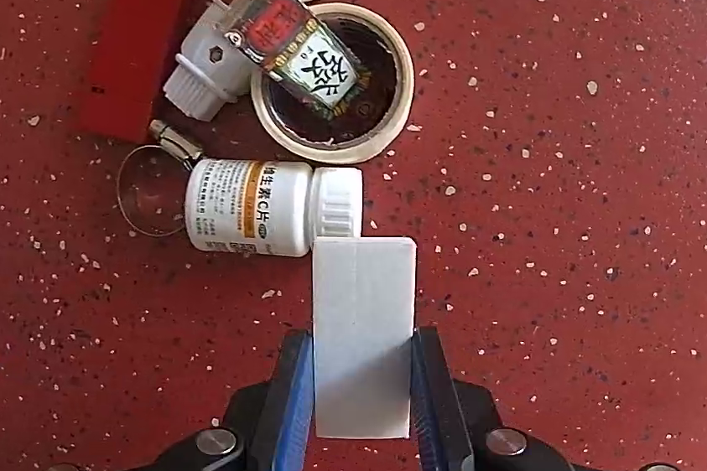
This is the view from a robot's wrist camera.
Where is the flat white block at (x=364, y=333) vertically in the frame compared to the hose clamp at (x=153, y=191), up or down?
down
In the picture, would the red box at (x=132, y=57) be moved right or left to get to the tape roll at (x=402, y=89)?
right
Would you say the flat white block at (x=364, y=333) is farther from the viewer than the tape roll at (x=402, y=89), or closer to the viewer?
closer
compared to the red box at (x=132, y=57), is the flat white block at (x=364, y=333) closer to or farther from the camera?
closer
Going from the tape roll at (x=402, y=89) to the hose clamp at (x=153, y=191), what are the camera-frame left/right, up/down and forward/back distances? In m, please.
0.110 metres left / 0.038 metres down / 0.024 metres forward
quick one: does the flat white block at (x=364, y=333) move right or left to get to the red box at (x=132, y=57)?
left
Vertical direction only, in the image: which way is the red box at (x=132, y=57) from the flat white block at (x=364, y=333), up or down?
up
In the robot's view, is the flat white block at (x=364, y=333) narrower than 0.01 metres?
no
